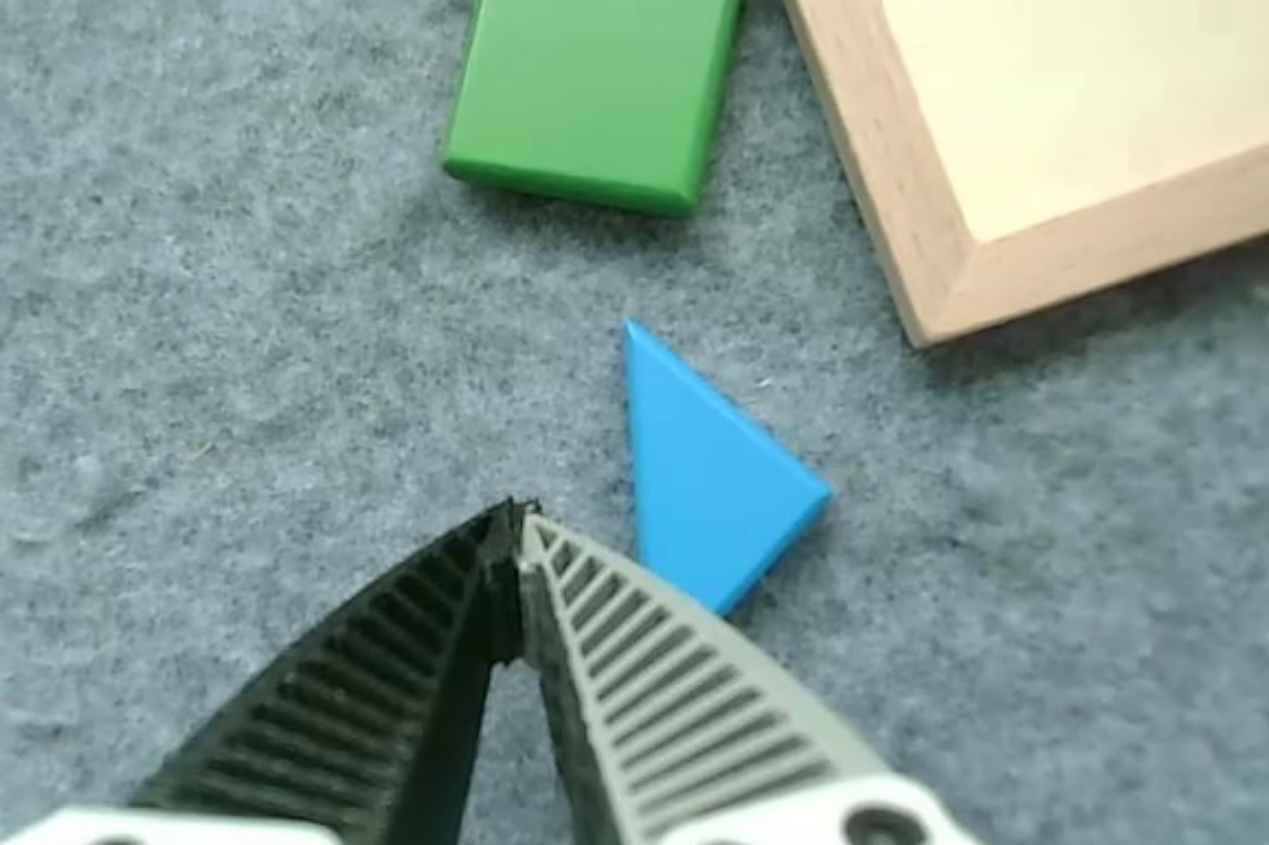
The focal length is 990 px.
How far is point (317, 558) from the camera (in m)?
0.14
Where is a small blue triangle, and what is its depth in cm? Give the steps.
Location: (725, 497)
Edge pixels: (637, 520), (733, 406)
Size in the image = sqrt((733 - 637)**2 + (520 - 406)**2) = 149 px
True size ~ 1.9 cm
Distance from the camera = focal length * true size / size in the image = 990 * 1.9 / 149 = 12.6 cm
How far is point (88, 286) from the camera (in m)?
0.15
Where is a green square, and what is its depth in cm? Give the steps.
Location: (602, 29)
Edge pixels: (471, 39), (721, 87)
Size in the image = sqrt((721 - 471)**2 + (87 - 39)**2) = 255 px
True size ~ 3.5 cm
Distance from the camera = focal length * true size / size in the image = 990 * 3.5 / 255 = 13.6 cm
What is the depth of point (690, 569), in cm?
12.6
